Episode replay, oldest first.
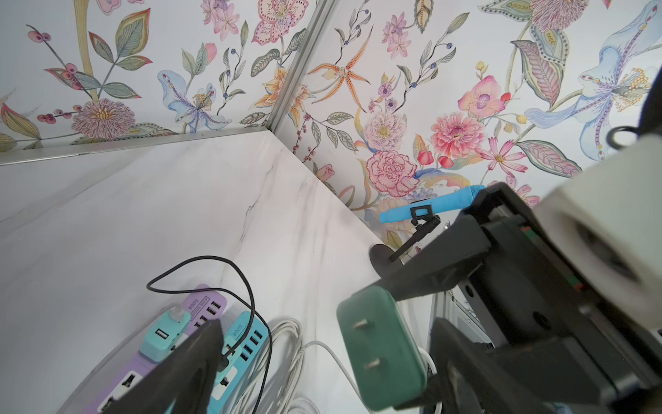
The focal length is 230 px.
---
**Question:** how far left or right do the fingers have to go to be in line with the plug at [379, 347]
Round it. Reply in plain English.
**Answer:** It's 0.02 m right.

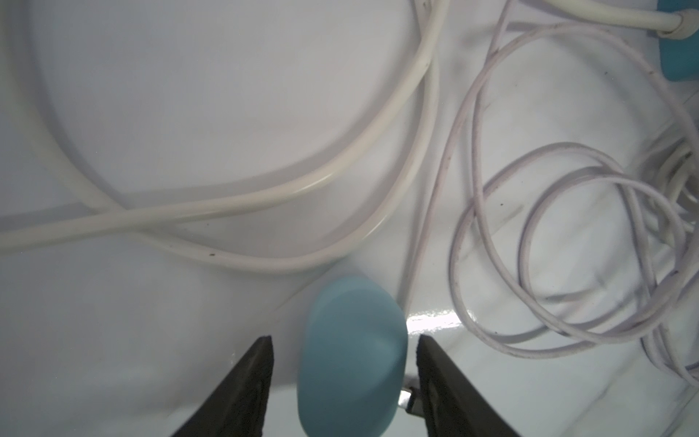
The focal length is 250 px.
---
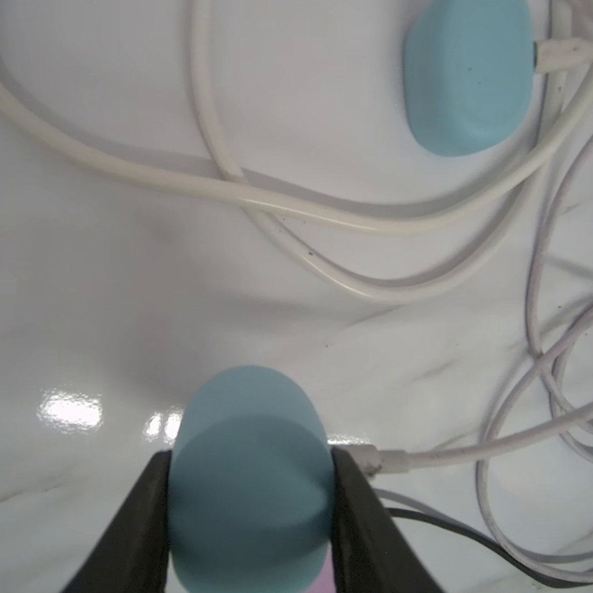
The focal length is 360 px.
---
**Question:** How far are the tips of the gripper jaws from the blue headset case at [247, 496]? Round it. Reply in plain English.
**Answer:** Estimated at 0.02 m.

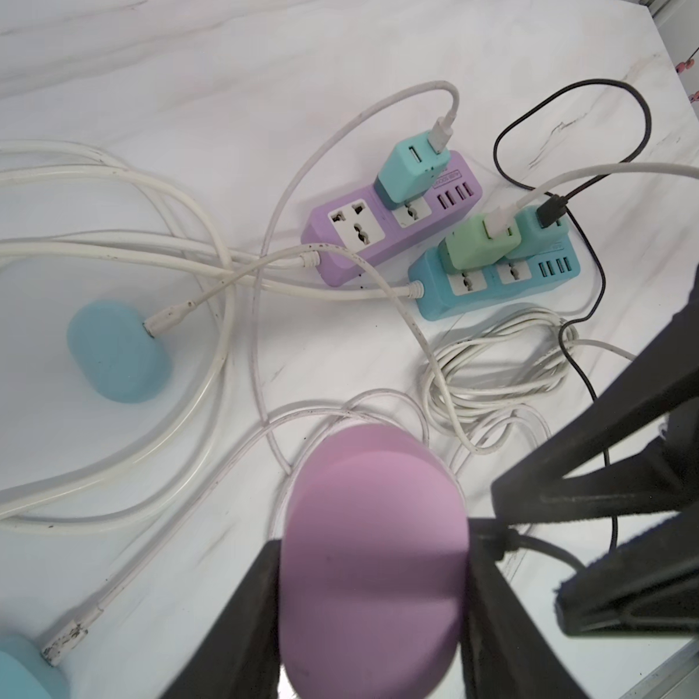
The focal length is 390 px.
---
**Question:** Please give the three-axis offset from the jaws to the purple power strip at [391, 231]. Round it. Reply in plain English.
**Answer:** Approximately 0.01 m right, 0.02 m up and 0.24 m forward.

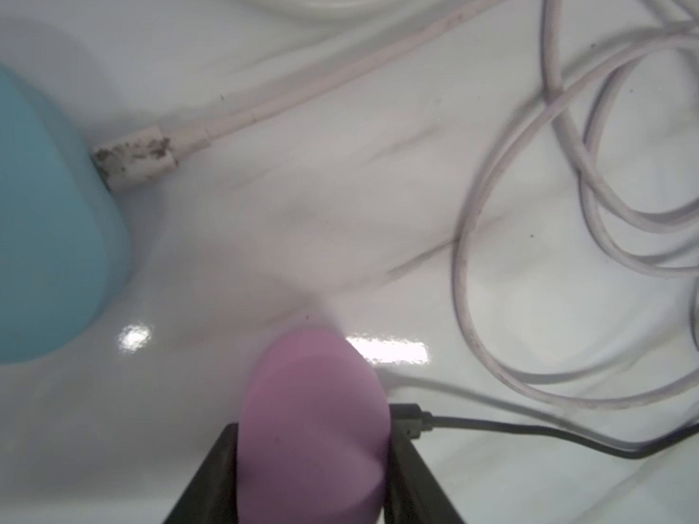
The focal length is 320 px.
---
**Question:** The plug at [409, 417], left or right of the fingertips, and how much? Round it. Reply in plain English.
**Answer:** 0.03 m right.

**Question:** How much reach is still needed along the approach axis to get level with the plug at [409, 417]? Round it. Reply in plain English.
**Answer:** Around 0.01 m forward.

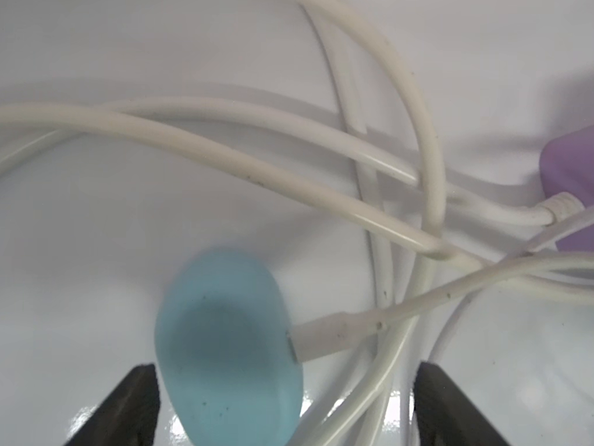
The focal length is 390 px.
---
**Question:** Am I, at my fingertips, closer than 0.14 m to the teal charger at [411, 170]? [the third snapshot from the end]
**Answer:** no

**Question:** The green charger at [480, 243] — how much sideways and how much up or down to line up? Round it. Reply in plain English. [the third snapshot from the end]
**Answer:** The offset is 0.07 m right and 0.02 m up.

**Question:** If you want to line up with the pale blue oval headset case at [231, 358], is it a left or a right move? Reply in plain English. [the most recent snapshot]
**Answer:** Pretty sure it's left.

